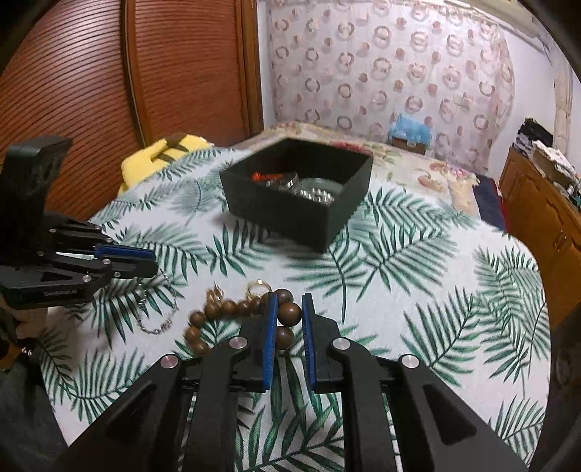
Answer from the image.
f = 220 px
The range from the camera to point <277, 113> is 2057 mm.
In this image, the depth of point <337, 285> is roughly 183 mm.
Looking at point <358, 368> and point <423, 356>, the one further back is point <423, 356>.
